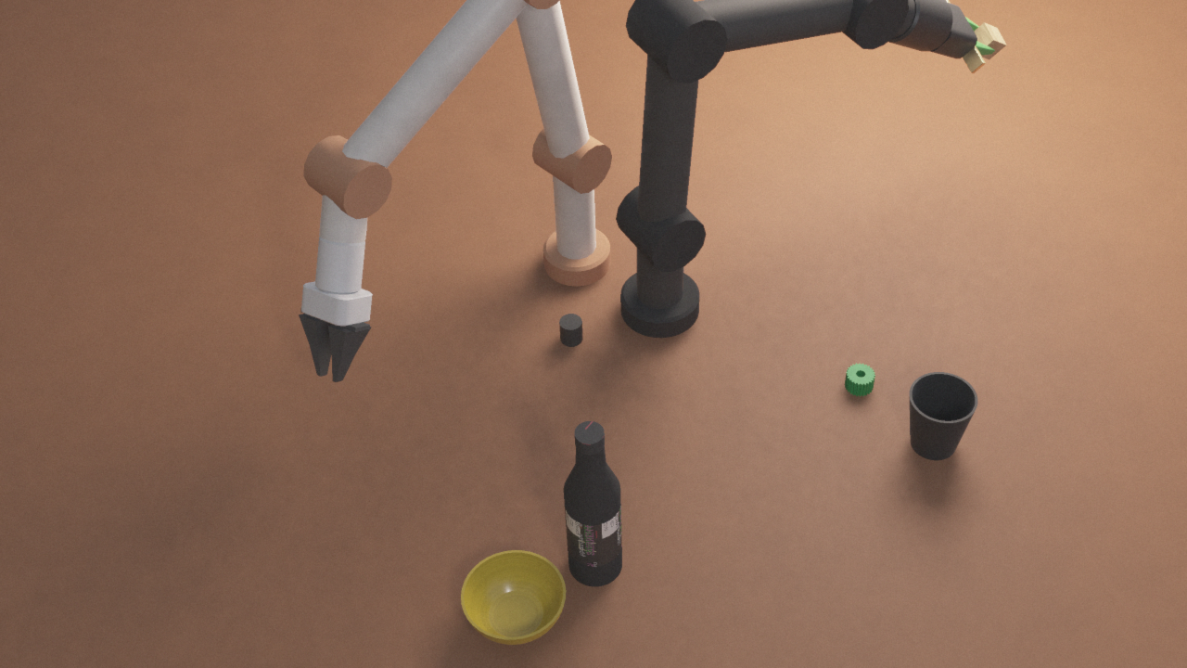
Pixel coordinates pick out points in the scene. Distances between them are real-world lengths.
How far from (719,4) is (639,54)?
0.70 m

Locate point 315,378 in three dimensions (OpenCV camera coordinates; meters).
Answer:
(-0.349, 0.055, 1.821)

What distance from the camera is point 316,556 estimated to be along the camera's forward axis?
1636mm

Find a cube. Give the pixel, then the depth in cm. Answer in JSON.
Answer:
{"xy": [989, 39], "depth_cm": 186.5}

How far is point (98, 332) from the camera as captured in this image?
1.89 metres

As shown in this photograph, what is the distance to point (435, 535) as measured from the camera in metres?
1.65

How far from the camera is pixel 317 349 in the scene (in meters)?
1.69

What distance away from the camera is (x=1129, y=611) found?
155.7 centimetres

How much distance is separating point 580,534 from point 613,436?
0.764 ft

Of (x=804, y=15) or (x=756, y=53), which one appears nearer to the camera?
(x=804, y=15)

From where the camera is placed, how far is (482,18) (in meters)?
1.56

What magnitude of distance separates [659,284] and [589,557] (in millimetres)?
401

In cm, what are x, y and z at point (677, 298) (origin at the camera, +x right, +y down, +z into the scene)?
(10.6, -4.5, 183.7)

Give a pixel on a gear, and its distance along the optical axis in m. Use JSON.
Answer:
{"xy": [860, 379], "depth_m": 1.764}

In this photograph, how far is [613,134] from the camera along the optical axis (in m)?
2.14

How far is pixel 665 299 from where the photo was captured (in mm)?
1827

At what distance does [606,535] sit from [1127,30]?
130.8 centimetres

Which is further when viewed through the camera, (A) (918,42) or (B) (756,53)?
(B) (756,53)

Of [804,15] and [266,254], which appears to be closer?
[804,15]
